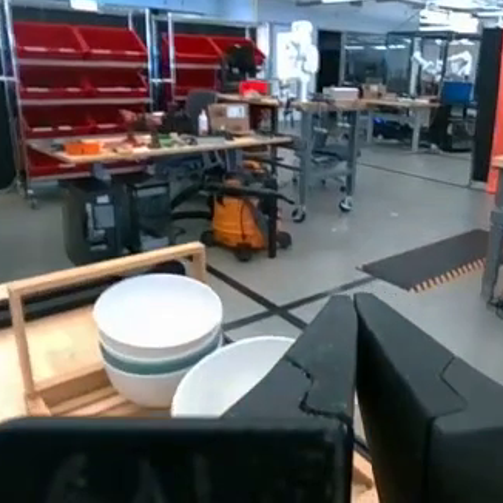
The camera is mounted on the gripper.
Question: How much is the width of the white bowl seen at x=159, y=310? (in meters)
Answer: Around 0.147m across.

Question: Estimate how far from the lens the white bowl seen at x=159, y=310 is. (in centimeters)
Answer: Around 62.4cm.

